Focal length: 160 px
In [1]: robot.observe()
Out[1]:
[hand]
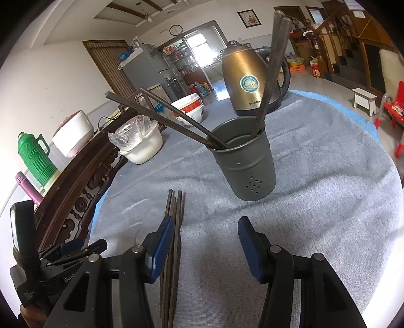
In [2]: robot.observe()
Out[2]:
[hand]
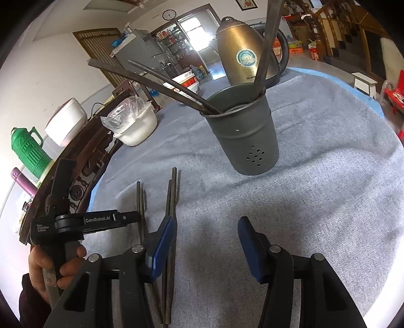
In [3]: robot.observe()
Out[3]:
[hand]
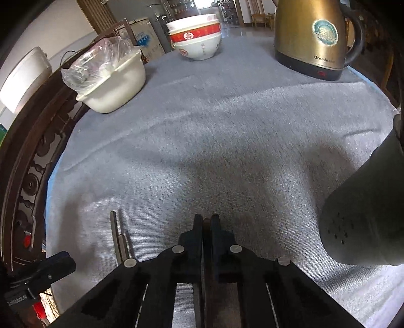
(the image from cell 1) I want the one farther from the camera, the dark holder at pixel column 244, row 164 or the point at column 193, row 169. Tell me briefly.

I think the point at column 193, row 169.

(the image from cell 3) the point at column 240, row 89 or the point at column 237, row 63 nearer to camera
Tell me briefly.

The point at column 240, row 89.

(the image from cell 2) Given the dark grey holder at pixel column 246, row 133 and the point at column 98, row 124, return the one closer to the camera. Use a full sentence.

The dark grey holder at pixel column 246, row 133 is closer to the camera.

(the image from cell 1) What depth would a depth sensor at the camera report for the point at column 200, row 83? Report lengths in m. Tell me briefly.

Close to 3.796 metres.

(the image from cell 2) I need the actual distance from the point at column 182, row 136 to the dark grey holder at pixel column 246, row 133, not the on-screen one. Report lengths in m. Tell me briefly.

0.249 metres

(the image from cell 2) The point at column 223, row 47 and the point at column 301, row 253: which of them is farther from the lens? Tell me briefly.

The point at column 223, row 47, it's more distant.

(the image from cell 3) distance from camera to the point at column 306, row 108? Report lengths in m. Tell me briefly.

Depth: 0.157 metres.

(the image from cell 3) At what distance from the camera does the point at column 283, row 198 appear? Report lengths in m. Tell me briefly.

Its depth is about 0.122 metres.

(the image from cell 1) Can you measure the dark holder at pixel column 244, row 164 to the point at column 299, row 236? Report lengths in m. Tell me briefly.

I get 0.113 metres.

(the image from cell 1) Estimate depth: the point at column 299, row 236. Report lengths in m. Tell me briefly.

The point at column 299, row 236 sits about 0.151 metres away.

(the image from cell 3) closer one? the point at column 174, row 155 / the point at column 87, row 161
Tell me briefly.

The point at column 174, row 155 is nearer the lens.

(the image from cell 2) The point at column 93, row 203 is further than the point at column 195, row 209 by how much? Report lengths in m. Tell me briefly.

Close to 0.203 metres.

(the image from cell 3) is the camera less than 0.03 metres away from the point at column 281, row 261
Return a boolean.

False

